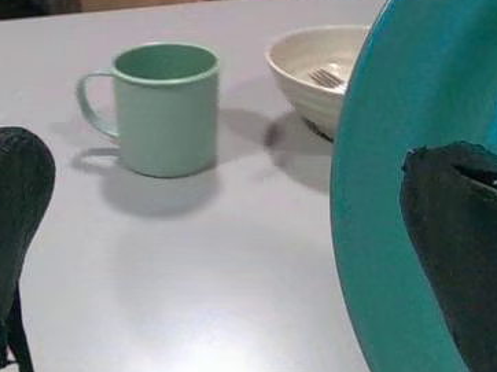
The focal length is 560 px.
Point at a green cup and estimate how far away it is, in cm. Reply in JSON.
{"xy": [165, 125], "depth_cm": 38.2}
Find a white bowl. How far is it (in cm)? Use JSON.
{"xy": [330, 48], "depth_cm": 49.8}
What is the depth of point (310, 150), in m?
0.438
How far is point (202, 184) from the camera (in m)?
0.406
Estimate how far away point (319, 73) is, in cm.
48.7
